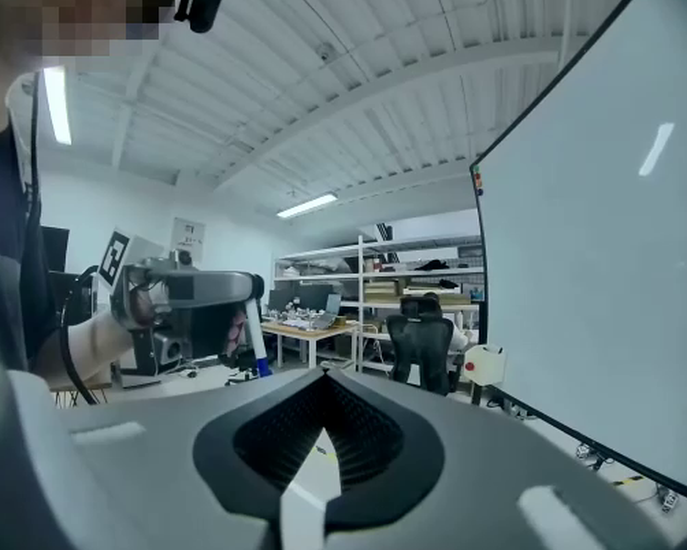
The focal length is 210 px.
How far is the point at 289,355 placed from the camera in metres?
3.372

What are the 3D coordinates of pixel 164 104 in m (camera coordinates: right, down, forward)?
(-1.660, -1.637, 1.207)

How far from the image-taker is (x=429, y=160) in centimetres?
245.4

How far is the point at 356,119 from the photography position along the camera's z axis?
1.794m

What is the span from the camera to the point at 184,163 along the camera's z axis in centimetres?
217.3

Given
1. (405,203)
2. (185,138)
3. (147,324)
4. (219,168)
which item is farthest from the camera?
(405,203)

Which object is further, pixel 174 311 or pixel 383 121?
pixel 383 121

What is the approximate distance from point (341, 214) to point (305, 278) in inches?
54.85

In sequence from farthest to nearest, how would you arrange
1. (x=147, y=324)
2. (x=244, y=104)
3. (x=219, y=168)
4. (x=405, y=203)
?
1. (x=405, y=203)
2. (x=219, y=168)
3. (x=244, y=104)
4. (x=147, y=324)

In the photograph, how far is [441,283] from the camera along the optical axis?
239.8cm

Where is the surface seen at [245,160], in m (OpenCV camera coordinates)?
(-1.206, -1.441, 2.230)

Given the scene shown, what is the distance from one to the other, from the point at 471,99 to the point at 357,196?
81.10 inches

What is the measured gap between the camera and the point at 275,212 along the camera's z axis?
153.15 inches

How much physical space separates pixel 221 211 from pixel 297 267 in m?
1.848

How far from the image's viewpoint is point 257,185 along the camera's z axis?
2.938 metres

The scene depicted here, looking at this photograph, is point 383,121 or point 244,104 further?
point 383,121

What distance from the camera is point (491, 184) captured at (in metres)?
0.666

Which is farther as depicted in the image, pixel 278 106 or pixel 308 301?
pixel 308 301

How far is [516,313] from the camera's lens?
0.582m

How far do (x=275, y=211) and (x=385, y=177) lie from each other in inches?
87.15

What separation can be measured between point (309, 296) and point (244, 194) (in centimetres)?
211.3

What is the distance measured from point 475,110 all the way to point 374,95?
1063 millimetres

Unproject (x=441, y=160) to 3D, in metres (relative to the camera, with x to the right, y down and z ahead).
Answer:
(1.310, -1.488, 2.425)
